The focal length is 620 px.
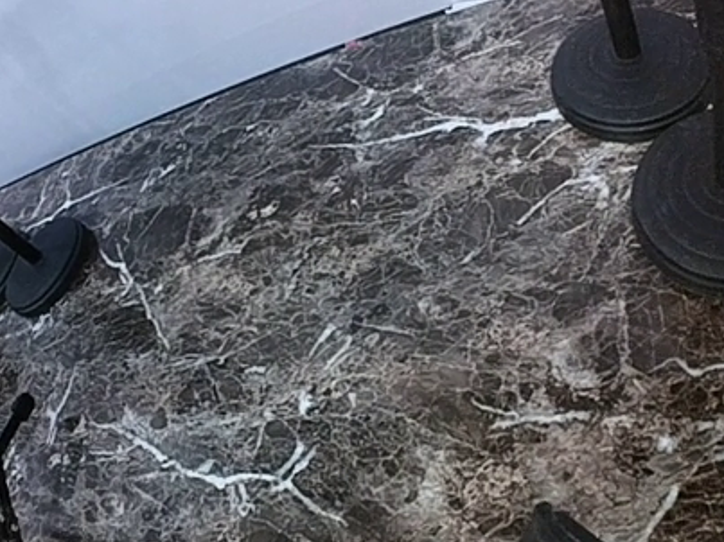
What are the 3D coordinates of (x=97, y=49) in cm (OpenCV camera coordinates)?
(-27.1, -23.3, 57.2)

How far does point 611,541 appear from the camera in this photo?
0.237 metres

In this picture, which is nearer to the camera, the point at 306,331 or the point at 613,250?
the point at 613,250

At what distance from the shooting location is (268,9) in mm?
525

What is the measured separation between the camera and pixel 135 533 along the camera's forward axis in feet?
1.145

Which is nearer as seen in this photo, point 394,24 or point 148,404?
point 148,404

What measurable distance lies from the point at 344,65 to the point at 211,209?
16.7cm

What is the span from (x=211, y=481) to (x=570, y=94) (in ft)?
1.050

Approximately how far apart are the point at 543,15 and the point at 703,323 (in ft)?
0.878

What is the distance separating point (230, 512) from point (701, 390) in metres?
0.256

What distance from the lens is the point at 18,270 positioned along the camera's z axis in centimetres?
56.7

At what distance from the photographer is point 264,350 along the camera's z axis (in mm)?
383

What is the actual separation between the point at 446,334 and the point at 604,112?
0.522 feet

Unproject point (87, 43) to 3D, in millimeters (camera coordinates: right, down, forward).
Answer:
(-281, -238, 565)

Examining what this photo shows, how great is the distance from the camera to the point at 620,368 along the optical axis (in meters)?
0.276

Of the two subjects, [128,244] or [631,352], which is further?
[128,244]

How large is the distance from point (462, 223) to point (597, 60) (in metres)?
0.136

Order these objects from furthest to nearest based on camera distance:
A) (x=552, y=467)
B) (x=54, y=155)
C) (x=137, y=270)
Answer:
(x=54, y=155), (x=137, y=270), (x=552, y=467)

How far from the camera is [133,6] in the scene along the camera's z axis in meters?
0.524

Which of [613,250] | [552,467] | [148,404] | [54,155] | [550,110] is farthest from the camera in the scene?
[54,155]

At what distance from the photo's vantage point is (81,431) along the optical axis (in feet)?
1.380

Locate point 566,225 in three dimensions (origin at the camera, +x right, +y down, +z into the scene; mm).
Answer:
(114, -24, 330)

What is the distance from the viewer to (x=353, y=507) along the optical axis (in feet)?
0.988
